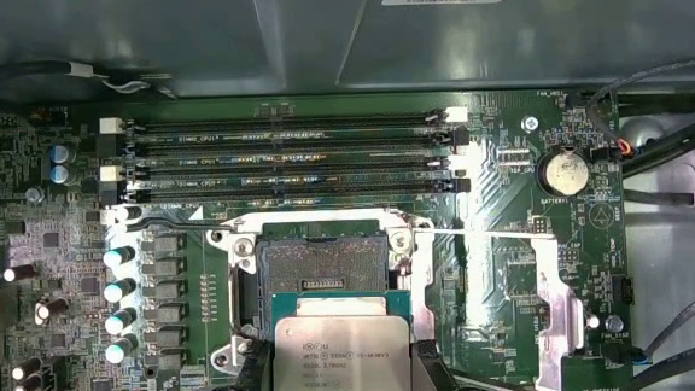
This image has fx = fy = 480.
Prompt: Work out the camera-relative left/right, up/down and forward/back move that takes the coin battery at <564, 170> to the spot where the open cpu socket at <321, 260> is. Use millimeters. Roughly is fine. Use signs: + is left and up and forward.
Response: [+110, -40, -2]

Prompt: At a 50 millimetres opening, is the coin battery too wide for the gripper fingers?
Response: No.

